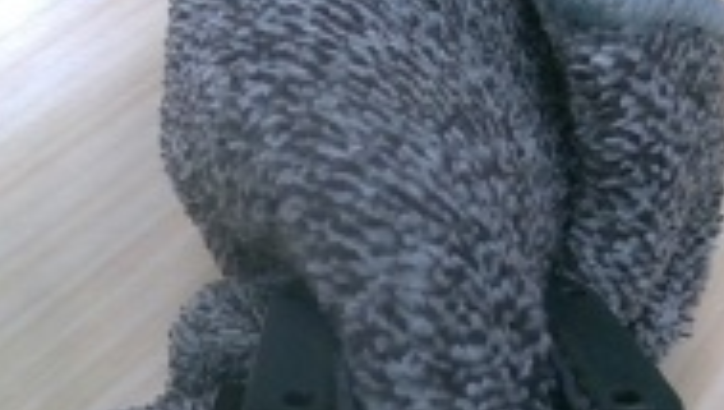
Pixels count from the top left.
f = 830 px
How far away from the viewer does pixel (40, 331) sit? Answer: Approx. 0.152m
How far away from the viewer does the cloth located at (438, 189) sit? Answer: Approx. 0.083m
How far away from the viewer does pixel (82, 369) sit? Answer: Approx. 0.148m
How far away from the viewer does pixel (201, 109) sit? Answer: Approx. 0.094m
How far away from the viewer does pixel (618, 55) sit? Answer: Approx. 0.095m
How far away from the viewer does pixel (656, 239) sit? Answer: Approx. 0.099m
